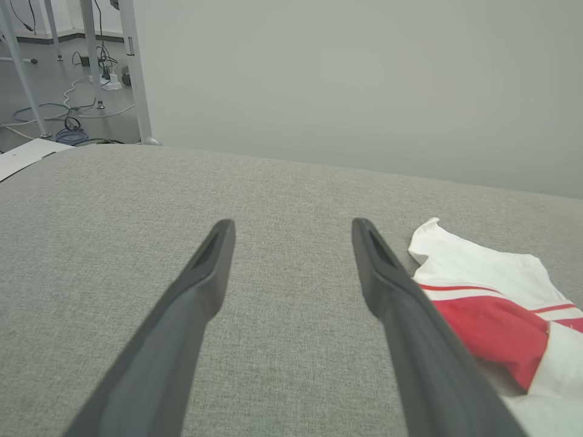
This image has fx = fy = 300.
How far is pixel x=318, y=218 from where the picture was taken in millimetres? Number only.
312

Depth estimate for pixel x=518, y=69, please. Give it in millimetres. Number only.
524

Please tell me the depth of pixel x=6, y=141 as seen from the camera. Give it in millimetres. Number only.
1020

